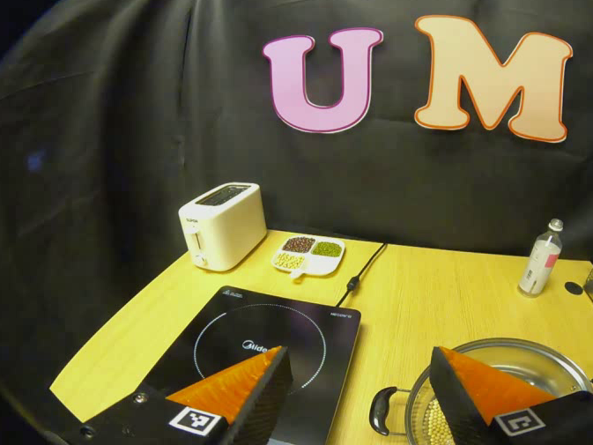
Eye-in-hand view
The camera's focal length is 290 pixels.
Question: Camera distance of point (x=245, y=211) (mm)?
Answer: approximately 660 mm

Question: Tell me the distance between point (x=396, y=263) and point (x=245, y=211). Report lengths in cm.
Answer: approximately 38 cm

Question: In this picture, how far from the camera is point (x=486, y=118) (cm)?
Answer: approximately 43 cm

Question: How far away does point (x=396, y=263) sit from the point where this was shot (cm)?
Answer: approximately 60 cm

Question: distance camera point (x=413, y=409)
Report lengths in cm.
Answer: approximately 21 cm

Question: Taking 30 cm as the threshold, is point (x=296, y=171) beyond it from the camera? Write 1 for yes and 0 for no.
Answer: 1

